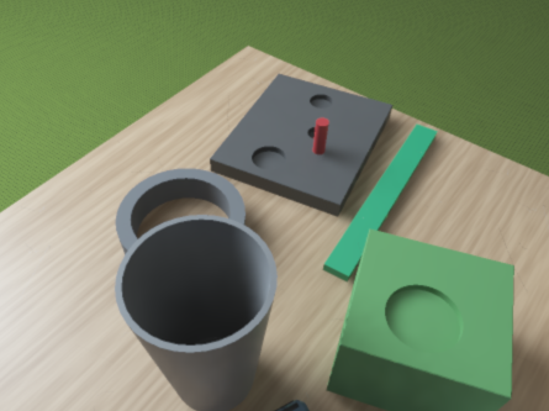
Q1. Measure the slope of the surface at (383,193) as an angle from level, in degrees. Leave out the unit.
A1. 0

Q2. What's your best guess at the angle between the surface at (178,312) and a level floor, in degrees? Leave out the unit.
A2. 84

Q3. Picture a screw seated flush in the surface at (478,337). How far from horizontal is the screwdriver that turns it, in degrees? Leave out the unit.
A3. 90

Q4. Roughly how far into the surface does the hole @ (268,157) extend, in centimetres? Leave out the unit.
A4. 0.6

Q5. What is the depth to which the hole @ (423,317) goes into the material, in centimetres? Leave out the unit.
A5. 0.5

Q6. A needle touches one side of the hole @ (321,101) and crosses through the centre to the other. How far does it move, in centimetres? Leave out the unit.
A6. 2.2

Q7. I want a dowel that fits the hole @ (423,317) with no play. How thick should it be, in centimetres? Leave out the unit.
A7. 4.1

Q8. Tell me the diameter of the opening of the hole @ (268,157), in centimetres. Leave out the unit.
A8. 3.0

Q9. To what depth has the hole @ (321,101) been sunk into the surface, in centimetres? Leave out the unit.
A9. 0.6

